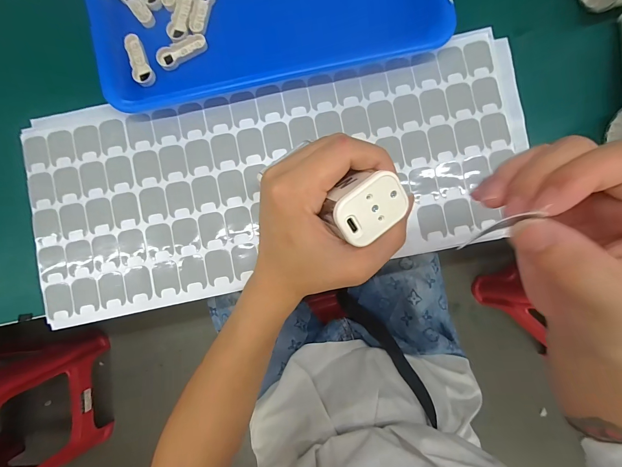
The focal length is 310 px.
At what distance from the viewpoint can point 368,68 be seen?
12.35 inches

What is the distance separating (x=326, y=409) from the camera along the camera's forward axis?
392 millimetres

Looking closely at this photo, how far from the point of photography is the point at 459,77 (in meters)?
0.314

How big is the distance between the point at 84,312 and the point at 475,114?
0.428 metres

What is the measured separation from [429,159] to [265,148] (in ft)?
0.526

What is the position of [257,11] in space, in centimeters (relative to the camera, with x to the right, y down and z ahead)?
(-5.5, -22.3, 31.9)

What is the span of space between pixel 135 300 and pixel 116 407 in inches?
41.03

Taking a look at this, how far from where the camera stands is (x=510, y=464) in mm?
815

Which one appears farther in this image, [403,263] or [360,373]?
[403,263]

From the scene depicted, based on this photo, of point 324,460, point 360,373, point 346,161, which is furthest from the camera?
point 360,373

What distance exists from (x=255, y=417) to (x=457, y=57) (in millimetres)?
502

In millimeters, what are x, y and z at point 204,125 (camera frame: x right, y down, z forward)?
(-106, -107, 308)

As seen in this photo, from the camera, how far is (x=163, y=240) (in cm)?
30.0

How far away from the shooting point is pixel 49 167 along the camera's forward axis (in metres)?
0.299

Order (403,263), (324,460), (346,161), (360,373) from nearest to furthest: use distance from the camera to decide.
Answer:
(346,161)
(324,460)
(360,373)
(403,263)

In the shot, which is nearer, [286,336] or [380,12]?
[380,12]

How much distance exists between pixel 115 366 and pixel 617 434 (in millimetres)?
1236

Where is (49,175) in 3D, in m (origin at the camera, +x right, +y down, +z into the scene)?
(-0.258, -0.056, 0.299)

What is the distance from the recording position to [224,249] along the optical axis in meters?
0.299

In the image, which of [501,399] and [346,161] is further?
[501,399]

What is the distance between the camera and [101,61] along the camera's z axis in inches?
11.36

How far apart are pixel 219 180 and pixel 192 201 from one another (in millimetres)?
34

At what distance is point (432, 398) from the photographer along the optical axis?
40.1 cm
